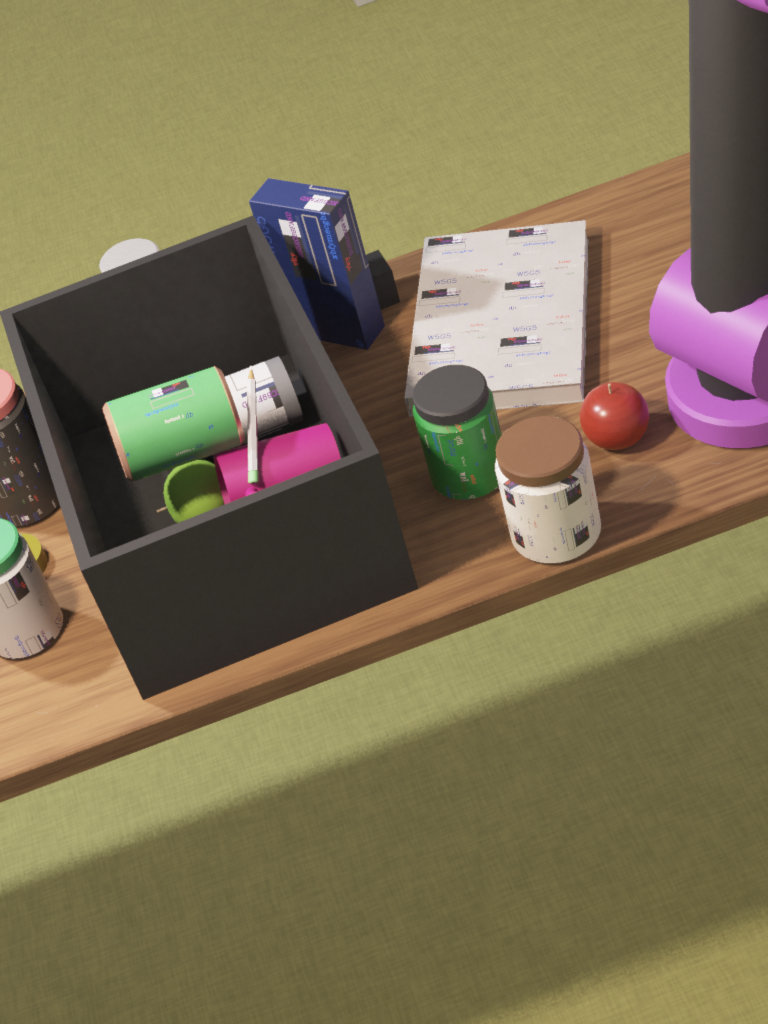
How far does the camera sit from the can at (174, 423)?
1) 1.60 meters
2) 1.07 meters
-> 1
Between the pencil at (252, 429) and the can at (174, 423), what's the distance?
1) 0.05 meters
2) 0.07 meters
3) 0.11 meters
-> 2
Between the surface at (581, 453) and the box at (321, 258), what's the distance?
1) 0.19 meters
2) 0.05 meters
3) 0.39 meters
4) 0.10 meters
-> 3
What distance separates the pencil at (252, 429) from the camera?
1) 7.43 meters
2) 1.62 meters
3) 4.48 meters
4) 2.70 meters
-> 2
The book at (506, 312) is how far from the camera?
1) 0.83 meters
2) 1.82 meters
-> 2
I'd like to know the distance between the book at (506, 312) and the surface at (122, 445).
1) 0.44 meters
2) 0.73 meters
-> 1
between the surface at (105, 434) and the surface at (122, 445) which is further from camera
1) the surface at (122, 445)
2) the surface at (105, 434)
-> 2
